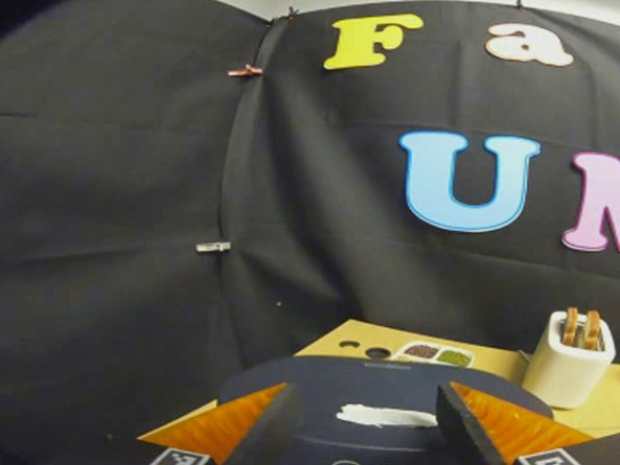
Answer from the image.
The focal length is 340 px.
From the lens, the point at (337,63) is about 0.802m away.
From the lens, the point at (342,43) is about 0.787m away.
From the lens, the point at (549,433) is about 0.073m away.
